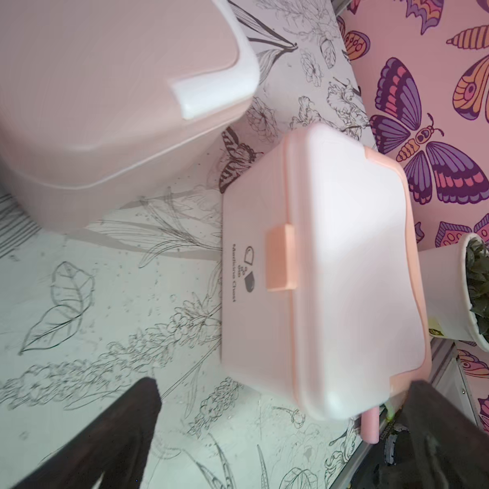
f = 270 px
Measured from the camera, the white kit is 211 mm away.
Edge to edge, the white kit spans 201 mm.
